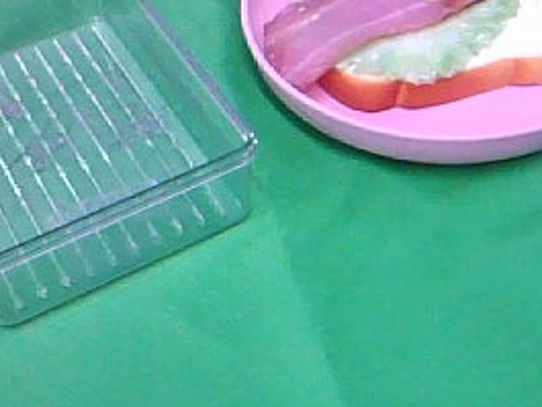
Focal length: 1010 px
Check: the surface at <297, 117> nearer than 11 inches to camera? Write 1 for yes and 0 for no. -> 0
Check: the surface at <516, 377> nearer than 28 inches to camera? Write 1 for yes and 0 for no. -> 1
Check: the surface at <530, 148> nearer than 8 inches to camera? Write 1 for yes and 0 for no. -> 0
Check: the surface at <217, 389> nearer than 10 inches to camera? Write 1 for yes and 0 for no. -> 0
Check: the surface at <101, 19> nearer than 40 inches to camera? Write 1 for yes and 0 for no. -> 1
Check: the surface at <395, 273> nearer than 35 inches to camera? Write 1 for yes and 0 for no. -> 1
